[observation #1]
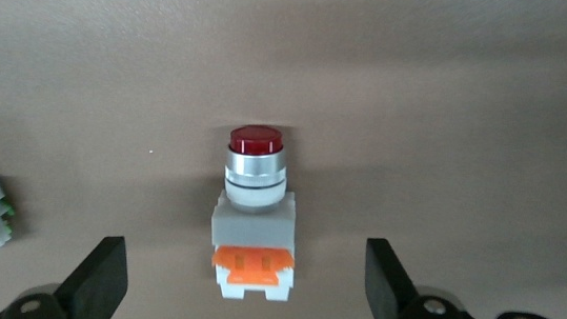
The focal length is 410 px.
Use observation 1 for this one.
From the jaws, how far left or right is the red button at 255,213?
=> 0.1 in right
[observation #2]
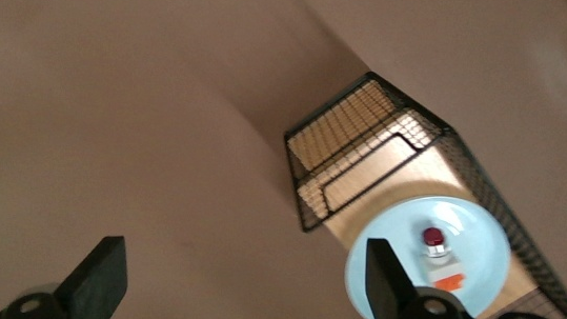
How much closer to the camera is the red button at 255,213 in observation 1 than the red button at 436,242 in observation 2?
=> 10.6 in
